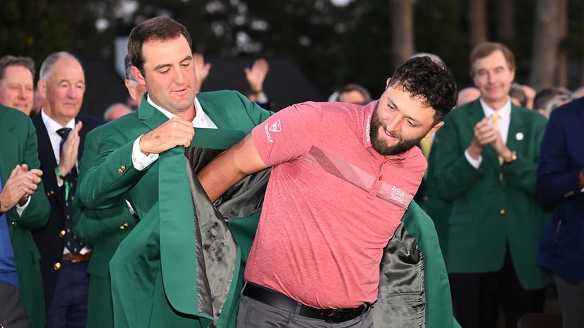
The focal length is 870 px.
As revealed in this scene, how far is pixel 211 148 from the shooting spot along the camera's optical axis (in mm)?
3812

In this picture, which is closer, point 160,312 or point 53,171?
point 160,312

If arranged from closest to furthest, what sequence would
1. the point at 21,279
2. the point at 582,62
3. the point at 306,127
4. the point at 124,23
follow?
the point at 306,127
the point at 21,279
the point at 582,62
the point at 124,23

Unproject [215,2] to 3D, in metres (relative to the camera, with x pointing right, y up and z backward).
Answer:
(-3.79, 7.99, -43.00)

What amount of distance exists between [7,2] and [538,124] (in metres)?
8.57

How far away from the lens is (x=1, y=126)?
5.35 metres

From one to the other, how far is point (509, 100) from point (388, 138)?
3606 millimetres

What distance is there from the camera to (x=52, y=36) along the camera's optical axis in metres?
12.9

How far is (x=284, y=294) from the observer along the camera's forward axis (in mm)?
3693

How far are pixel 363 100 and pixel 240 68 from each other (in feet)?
57.2

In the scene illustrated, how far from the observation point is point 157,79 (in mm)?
4219

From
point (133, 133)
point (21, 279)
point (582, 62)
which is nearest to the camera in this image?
point (133, 133)

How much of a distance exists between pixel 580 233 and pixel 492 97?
1.67 metres

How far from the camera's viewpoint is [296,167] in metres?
3.64

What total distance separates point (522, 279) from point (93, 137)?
3.41 m

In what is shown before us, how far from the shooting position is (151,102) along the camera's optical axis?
4316mm

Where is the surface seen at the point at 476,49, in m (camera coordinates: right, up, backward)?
(1.48, 0.92, -6.98)

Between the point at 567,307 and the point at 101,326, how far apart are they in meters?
2.87

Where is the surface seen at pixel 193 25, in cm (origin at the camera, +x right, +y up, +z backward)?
(-461, 646, -4059)

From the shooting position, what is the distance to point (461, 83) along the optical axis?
1007 inches

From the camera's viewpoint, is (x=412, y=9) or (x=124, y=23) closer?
(x=412, y=9)

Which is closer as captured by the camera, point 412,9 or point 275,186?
point 275,186

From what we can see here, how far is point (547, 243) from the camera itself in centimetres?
566
